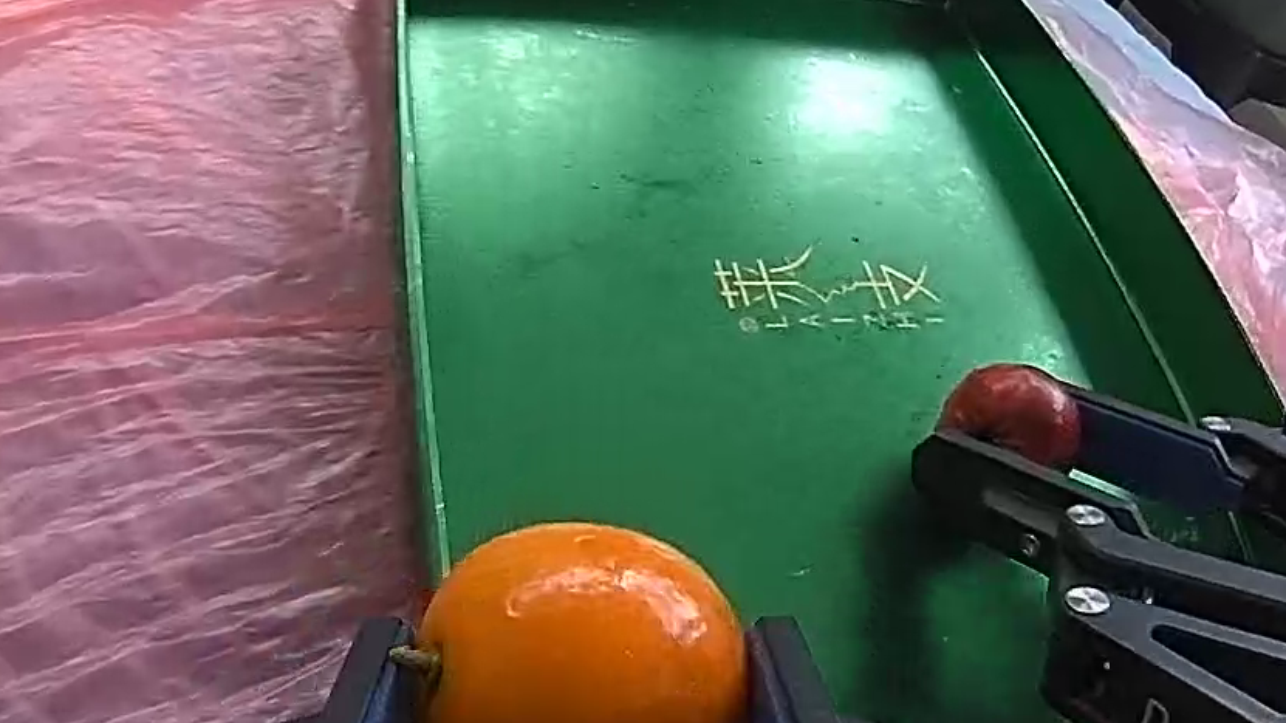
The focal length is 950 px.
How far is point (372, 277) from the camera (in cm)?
20.9
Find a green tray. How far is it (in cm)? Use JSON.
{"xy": [740, 174], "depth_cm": 25.3}
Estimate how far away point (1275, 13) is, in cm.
62.0
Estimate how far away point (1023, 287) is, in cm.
25.1
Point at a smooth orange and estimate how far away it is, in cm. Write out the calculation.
Position in the image: (585, 697)
Endpoints: (433, 684), (744, 666)
Span in the image = sqrt((744 - 433)^2 + (684 - 666)^2) = 312 px
True span ≈ 3.7 cm
Depth = focal length * true span / span in the image = 950 * 3.7 / 312 = 11.3 cm
